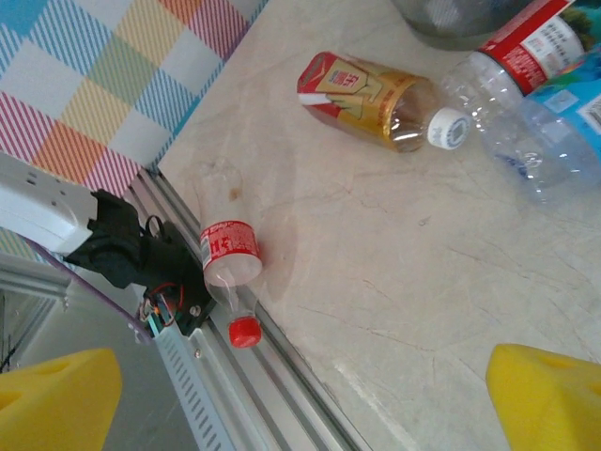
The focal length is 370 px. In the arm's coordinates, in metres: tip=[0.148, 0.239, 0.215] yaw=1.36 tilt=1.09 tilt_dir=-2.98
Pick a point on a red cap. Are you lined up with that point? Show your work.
Red cap: pixel (245, 329)
Spot straight below the gripper: (486, 405)
Offset right in the image ≈ -0.182 m
Offset up in the image ≈ 0.070 m
Image right, in the arm's axes = (cos(yaw), sin(yaw)) = (cos(1.36), sin(1.36)) = (0.209, 0.978)
Image up, in the arm's axes = (-sin(yaw), cos(yaw)) = (-0.978, 0.209)
Move = offset right × image right + offset up × image up = -0.182 × (0.209, 0.978) + 0.070 × (-0.978, 0.209) = (-0.106, -0.163) m
New position = tip + move = (0.148, 0.239) + (-0.106, -0.163) = (0.042, 0.076) m
Length of the move = √((-0.106)² + (-0.163)²) = 0.194 m
Lined up (within 0.02 m)? 0.194 ≥ 0.02, so no
